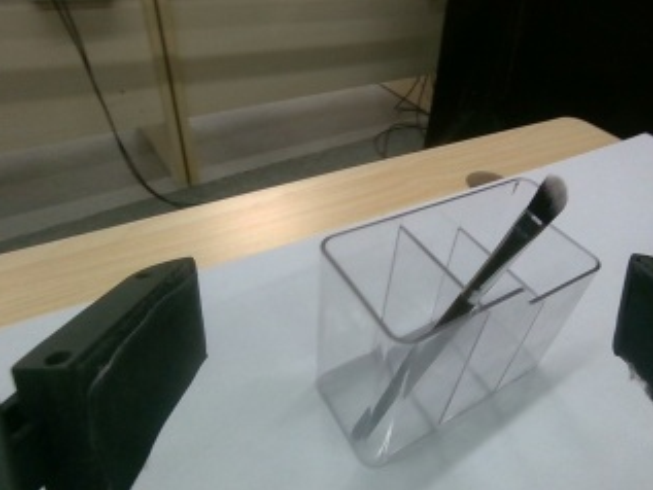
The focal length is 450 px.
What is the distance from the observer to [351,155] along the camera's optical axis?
71.22 inches

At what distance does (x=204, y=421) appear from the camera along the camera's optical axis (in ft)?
0.753

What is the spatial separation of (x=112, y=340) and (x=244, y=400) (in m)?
0.188

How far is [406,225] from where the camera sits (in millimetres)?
205

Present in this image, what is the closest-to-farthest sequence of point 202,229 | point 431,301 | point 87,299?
point 431,301, point 87,299, point 202,229

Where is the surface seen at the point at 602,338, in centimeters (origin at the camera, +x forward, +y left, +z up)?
(27.8, -18.2, -6.2)

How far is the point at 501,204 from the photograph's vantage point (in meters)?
0.230

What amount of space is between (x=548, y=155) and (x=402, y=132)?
1.530 metres

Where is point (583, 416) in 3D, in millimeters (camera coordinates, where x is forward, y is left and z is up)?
(237, -144, -96)

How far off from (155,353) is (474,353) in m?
0.143

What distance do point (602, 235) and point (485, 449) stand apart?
237mm

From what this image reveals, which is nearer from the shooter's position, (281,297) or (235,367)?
(235,367)

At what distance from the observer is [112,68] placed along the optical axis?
1181mm

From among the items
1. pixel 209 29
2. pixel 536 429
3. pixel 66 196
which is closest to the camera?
pixel 536 429

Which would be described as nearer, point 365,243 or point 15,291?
point 365,243

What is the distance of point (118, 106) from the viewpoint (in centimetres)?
124.2

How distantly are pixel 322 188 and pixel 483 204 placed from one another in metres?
0.225

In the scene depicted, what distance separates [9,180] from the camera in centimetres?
136.8

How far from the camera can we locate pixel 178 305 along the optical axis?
82 millimetres

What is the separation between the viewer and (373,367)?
16.8 centimetres

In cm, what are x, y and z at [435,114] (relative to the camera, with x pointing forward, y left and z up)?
(140.2, -35.0, 41.8)

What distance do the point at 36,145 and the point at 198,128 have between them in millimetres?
467
